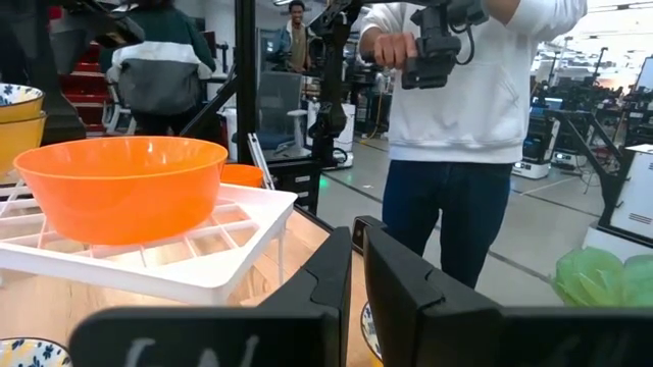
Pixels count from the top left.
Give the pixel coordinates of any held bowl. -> not found
The point at column 182, row 241 nearer to the lens than the point at column 557, row 60? Yes or no? -> yes
Find a person and give the pixel. -> column 460, row 92
